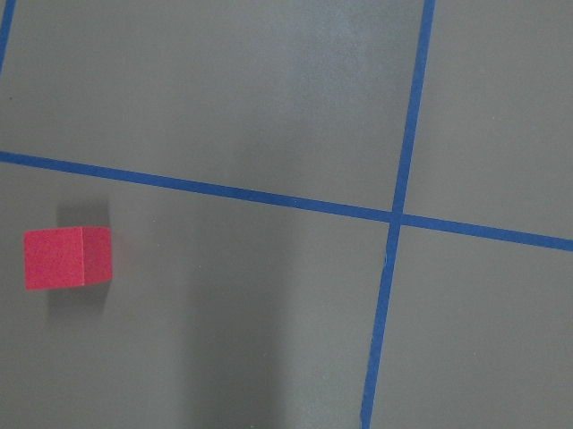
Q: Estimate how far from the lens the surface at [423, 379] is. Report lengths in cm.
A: Close to 37.0 cm.
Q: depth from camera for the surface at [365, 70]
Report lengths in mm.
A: It's roughly 384 mm from the lens.
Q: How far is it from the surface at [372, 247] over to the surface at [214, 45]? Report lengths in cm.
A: 24.1 cm
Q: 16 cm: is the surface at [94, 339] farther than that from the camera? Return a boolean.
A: true
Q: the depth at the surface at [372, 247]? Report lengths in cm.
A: Roughly 37.7 cm.
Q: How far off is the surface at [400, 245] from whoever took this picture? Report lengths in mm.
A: Maybe 376 mm.
